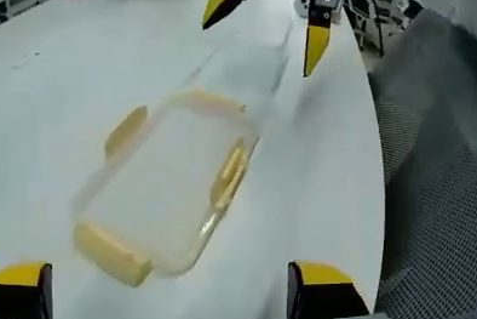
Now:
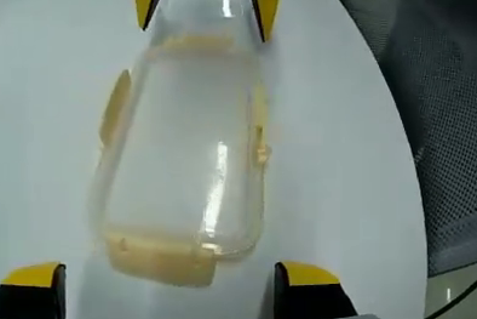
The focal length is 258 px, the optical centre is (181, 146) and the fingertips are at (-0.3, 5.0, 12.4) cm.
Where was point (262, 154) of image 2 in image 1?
[221, 201]
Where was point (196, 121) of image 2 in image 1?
[184, 162]
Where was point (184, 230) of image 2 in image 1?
[137, 239]
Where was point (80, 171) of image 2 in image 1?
[82, 170]
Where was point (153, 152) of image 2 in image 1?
[141, 174]
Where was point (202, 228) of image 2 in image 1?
[151, 242]
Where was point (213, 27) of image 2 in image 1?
[236, 91]
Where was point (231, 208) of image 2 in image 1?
[180, 234]
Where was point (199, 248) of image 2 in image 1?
[142, 255]
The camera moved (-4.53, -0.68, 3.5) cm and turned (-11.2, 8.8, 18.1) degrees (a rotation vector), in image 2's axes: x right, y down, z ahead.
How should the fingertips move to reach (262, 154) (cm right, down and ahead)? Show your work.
Same point in image 1: (221, 201)
Lens distortion: small
Without the rotation = (221, 201) rotated by (11.2, -8.8, -18.1) degrees = (188, 142)
Disparity in x = 188 − 262 = -74 px
Pixels from centre = 188 − 181 = 7 px
Depth = (focal length × move right − pixels from centre × move ahead) / disparity = (258 × (-4.53) − 7 × 3.5) / (-74) = (-1168.74 − 24.5) / (-74) = -1193.24 / (-74) = 16.1 cm
Right of the camera ≈ 5.3 cm
Down from the camera ≈ 0.5 cm
Offset = (right, down, depth) − fingertips = (5.3, 0.5, 16.1) − (-0.3, 5.0, 12.4) = (5.6, -4.5, 3.7) cm
If I closed now, would that point be between the fingertips? no
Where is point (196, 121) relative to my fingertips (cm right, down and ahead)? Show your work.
Same point in image 1: (184, 162)
Lens distortion: small
Without the rotation = (184, 162) rotated by (11.2, -8.8, -18.1) degrees = (141, 117)
Disparity in x = 141 − 196 = -55 px
Pixels from centre = 141 − 181 = -40 px
Depth = (focal length × move right − pixels from centre × move ahead) / disparity = (258 × (-4.53) − (-40) × 3.5) / (-55) = (-1168.74 − (-140)) / (-55) = -1028.74 / (-55) = 18.7 cm
Right of the camera = (x − centre x) × depth / focal length = (196 − 181) × 18.7 / 258 = 1.1 cm
Down from the camera = (y − centre y) × depth / focal length = (121 − 146) × 18.7 / 258 = -1.8 cm
Offset = (right, down, depth) − fingertips = (1.1, -1.8, 18.7) − (-0.3, 5.0, 12.4) = (1.4, -6.8, 6.3) cm
If I closed now, would that point be between the fingertips? no
